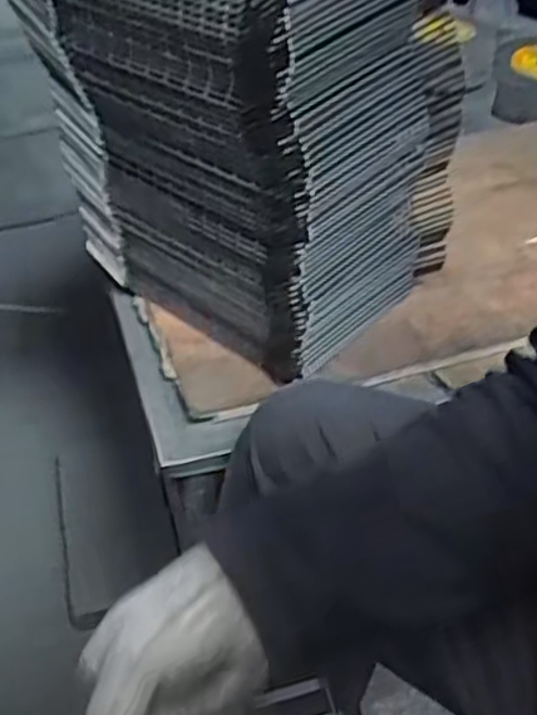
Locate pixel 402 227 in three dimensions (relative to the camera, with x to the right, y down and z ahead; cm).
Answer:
(12.6, -12.1, 77.6)

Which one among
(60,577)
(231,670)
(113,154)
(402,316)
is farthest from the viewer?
(60,577)

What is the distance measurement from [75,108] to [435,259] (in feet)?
1.192

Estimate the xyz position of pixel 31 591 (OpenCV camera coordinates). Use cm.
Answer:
(-34.4, 34.0, 116.5)

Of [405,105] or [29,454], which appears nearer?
[405,105]

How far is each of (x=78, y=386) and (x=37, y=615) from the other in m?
0.349

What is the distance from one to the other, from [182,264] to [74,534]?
619 mm

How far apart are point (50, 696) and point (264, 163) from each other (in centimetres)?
82.2

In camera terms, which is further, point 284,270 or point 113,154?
point 113,154

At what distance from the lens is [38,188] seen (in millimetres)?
1711

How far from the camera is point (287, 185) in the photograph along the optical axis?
620 mm

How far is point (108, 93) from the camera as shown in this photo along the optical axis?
0.689m

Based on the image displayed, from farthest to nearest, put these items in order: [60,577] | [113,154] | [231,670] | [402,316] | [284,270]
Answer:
1. [60,577]
2. [402,316]
3. [113,154]
4. [284,270]
5. [231,670]

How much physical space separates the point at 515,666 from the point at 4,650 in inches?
31.64

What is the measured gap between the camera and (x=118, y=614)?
1.367 feet

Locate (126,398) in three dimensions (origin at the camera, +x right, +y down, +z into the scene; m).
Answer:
(-0.225, 0.066, 1.291)

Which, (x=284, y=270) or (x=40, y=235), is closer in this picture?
(x=284, y=270)

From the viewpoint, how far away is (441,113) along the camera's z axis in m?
0.743

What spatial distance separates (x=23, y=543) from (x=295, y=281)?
742 millimetres

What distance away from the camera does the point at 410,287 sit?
2.743ft

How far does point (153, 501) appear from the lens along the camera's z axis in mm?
1280

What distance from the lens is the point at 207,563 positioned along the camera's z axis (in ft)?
1.382

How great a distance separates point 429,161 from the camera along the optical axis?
75.0cm
